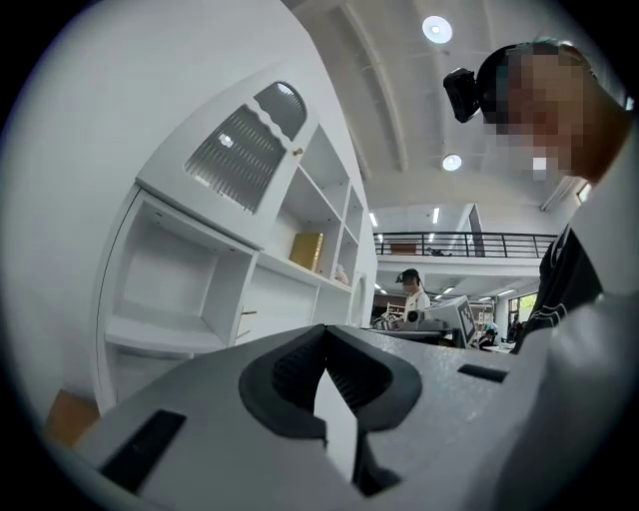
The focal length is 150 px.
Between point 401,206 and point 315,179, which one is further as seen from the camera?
point 401,206

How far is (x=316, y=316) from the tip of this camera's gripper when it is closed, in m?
0.898

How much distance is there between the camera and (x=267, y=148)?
343 mm

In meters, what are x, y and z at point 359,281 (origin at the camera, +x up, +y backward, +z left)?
(-0.359, -1.812, -0.467)

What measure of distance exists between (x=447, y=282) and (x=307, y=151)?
603.2cm

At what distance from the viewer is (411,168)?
442.8 cm

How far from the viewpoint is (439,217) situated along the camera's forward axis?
4.804 m

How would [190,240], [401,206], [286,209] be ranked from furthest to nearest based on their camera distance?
[401,206] → [286,209] → [190,240]

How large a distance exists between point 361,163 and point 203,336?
6.080m

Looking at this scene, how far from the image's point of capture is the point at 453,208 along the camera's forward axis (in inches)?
167.78

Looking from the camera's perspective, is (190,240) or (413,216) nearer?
(190,240)

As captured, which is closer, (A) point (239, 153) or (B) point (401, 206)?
(A) point (239, 153)

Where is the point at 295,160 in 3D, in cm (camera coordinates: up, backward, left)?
(29.0, -42.3, 8.4)

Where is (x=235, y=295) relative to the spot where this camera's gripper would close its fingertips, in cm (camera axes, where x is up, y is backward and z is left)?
(-5.0, -21.6, 21.7)

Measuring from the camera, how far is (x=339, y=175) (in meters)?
0.822

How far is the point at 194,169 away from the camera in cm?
20.8

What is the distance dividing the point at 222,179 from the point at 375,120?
202.65 inches

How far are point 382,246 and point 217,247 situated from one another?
16.426ft

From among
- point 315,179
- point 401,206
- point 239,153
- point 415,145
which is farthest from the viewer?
point 401,206

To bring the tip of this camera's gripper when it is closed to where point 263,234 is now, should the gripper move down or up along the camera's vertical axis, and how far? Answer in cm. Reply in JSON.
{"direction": "up", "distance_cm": 9.9}

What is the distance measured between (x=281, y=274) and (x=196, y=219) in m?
0.525

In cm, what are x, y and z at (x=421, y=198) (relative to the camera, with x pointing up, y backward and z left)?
(194.0, -458.8, -351.5)

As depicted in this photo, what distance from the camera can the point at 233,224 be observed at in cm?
28.5

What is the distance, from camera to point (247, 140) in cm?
29.3

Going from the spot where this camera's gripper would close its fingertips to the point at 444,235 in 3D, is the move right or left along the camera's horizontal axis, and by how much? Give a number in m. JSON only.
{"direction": "right", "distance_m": 3.805}

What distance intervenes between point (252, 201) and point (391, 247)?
16.528 ft

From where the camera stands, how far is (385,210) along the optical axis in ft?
18.243
